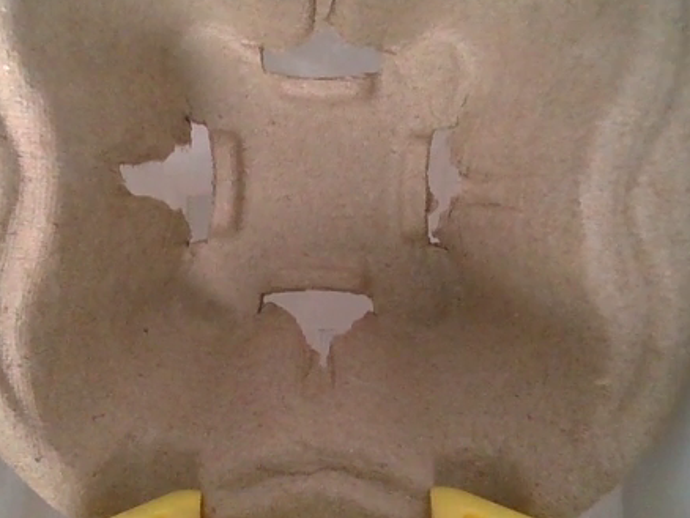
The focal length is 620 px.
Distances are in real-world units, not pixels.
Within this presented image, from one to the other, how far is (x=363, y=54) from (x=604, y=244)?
58mm

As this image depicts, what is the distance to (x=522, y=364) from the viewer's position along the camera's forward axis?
0.10m

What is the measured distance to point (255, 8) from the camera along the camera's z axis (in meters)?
0.10

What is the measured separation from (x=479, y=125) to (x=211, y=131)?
0.154 feet

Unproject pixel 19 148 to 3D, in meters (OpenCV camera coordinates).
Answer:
(-0.042, -0.014, 0.077)

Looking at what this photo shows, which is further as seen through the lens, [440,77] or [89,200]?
[440,77]

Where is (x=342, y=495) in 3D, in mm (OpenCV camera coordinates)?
(0, 32, 82)

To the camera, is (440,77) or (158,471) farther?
(440,77)

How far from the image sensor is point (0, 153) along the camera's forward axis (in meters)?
0.08

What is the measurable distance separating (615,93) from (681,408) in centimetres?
4.5

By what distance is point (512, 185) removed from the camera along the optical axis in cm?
9.8

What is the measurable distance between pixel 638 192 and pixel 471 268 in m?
0.03

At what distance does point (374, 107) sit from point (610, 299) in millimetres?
55

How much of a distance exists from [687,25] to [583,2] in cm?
1.3

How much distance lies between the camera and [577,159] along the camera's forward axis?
0.282 feet

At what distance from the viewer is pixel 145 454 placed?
8.7cm

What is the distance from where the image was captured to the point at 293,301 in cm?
12.0

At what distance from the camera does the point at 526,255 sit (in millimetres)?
95

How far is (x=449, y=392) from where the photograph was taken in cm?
9.9

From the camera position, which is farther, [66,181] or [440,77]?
[440,77]

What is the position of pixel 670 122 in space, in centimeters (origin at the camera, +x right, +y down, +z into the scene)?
(4.1, -1.7, 8.0)
